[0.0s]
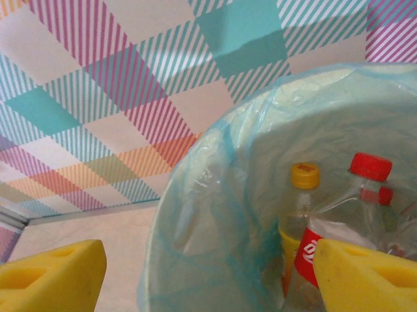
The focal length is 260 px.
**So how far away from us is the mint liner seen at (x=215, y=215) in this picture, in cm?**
About 22.7 centimeters

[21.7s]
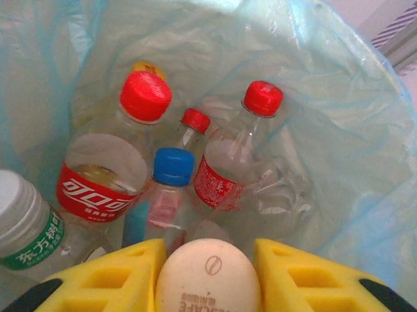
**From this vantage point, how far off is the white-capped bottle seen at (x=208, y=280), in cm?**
About 6.9 centimeters

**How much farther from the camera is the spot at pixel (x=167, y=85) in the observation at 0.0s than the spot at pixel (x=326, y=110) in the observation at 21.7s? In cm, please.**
18.0 centimeters

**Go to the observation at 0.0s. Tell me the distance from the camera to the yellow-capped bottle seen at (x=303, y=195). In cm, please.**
About 28.4 centimeters

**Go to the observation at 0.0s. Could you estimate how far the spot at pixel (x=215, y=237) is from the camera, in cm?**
About 22.9 centimeters

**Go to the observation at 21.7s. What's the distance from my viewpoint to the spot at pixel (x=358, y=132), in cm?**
About 17.2 centimeters

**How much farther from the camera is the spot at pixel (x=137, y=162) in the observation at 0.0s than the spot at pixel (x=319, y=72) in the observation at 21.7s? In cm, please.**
33.8 centimeters

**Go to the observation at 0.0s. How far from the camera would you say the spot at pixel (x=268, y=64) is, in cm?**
About 33.1 centimeters

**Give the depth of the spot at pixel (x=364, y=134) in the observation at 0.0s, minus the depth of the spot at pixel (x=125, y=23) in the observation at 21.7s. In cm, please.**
3.8 centimeters

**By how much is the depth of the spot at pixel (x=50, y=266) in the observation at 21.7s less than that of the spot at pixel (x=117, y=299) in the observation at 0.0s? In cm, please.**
35.0 centimeters

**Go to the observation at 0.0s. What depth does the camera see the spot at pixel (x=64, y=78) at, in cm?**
About 36.9 centimeters

